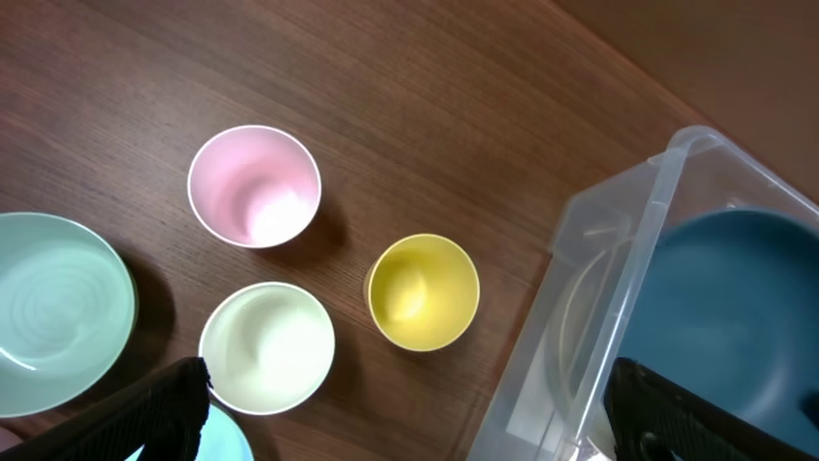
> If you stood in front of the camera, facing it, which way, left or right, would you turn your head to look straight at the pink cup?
right
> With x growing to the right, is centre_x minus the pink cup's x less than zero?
no
